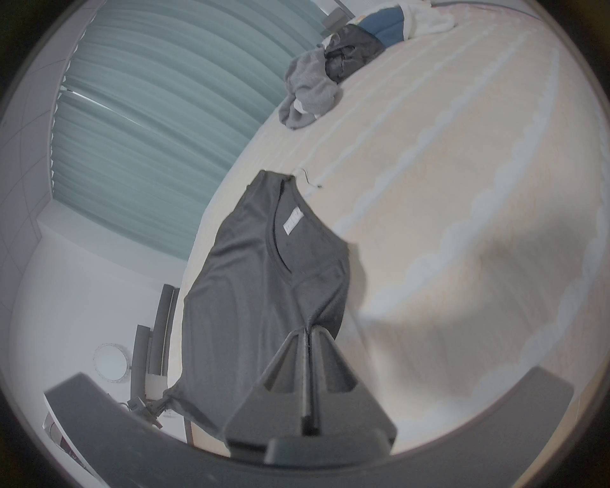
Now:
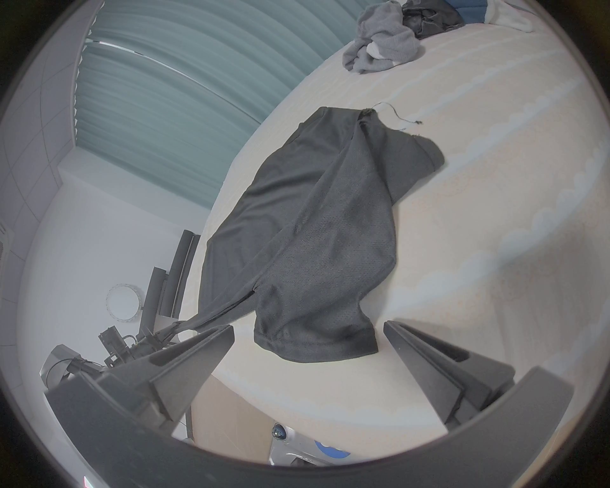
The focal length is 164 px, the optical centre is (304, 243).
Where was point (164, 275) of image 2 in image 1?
[148, 332]
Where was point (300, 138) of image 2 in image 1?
[245, 202]
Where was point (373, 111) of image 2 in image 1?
[292, 176]
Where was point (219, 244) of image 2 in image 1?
[193, 302]
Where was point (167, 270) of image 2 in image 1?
[151, 326]
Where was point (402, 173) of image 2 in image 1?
[303, 241]
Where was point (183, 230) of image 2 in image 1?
[163, 284]
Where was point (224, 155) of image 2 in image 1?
[195, 207]
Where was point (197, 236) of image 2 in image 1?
[177, 290]
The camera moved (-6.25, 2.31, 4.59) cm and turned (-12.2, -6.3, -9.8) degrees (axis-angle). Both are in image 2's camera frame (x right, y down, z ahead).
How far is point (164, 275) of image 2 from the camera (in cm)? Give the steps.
Same point in image 1: (148, 332)
Lens distortion: too large to triangulate
Estimated depth: about 167.2 cm
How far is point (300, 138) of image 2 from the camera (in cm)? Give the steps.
Same point in image 1: (245, 202)
Lens distortion: too large to triangulate
Estimated depth: about 29.2 cm
